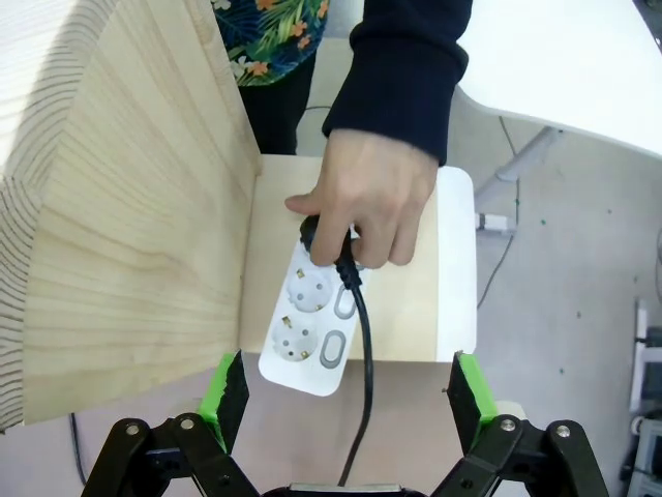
The spot at pixel (162, 28) has a depth from the camera of 126 mm.
Looking through the camera, the spot at pixel (574, 40) is about 511 mm away.
The distance from the camera to the spot at pixel (515, 320) is 1292 mm.
As for the black plug @ (345, 267) and the spot at pixel (30, 411), the farther away is the black plug @ (345, 267).
Between the black plug @ (345, 267) and the spot at pixel (98, 304), the distance is 193 mm.
The camera is separated from the spot at pixel (596, 35) by 522 mm.
The depth of the spot at pixel (571, 104) is 476 mm.
The distance from the camera to the spot at pixel (98, 304) is 112 mm.
